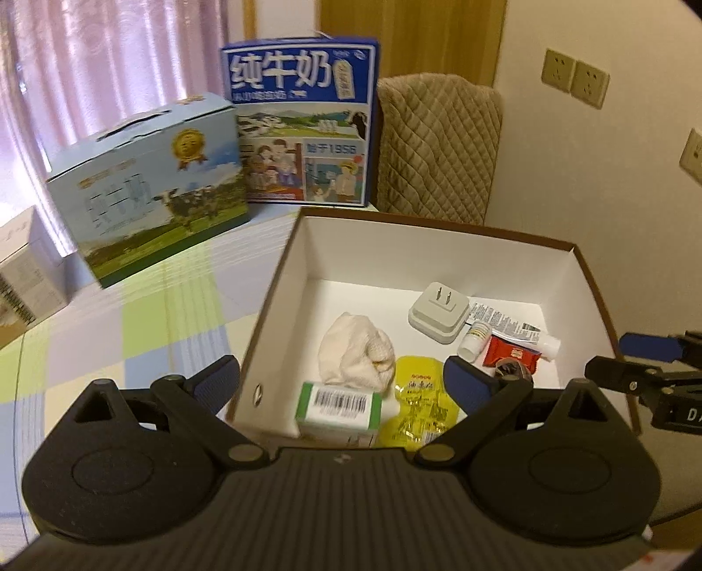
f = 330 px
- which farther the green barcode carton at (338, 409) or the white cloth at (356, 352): The white cloth.
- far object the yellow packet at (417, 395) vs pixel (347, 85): Pixel (347, 85).
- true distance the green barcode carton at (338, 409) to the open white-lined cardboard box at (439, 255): 238 millimetres.
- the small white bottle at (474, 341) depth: 348 millimetres.
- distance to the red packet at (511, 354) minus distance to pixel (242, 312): -65 millimetres.
